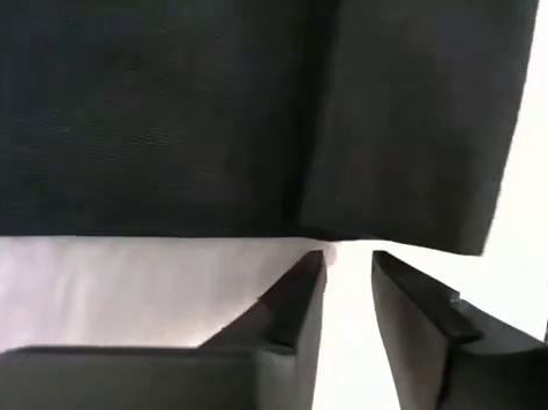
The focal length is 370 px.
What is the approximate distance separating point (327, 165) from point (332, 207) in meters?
0.01

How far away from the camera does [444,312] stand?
65 mm

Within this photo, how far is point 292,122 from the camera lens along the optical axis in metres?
0.11

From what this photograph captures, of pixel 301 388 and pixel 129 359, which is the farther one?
pixel 301 388

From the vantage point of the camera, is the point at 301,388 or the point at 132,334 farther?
the point at 132,334

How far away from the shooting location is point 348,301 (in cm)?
13.0

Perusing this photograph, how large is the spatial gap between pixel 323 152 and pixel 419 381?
0.208ft

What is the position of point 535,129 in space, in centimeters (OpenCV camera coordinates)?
(12.7, -3.7, 16.9)

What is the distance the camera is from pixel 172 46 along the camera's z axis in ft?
0.30

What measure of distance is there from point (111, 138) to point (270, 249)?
0.168ft

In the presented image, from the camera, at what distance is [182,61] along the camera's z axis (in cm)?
9.4

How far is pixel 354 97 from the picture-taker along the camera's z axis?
10.6 cm

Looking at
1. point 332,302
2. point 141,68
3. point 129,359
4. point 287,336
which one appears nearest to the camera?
point 129,359

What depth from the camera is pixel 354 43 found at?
0.10 m

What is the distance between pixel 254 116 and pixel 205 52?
2.0 cm

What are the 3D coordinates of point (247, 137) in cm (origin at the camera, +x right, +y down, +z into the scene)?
(-0.7, -1.8, 10.3)

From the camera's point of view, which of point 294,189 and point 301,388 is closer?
point 301,388

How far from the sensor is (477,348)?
5.2cm

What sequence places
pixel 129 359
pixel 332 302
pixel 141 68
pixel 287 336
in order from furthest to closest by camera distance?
pixel 332 302 > pixel 141 68 > pixel 287 336 > pixel 129 359

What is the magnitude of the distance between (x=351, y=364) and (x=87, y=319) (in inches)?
3.54

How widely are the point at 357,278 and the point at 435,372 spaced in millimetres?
70

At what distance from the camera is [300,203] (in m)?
0.11

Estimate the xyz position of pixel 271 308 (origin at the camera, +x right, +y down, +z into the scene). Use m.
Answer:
(0.000, 0.020, 0.071)
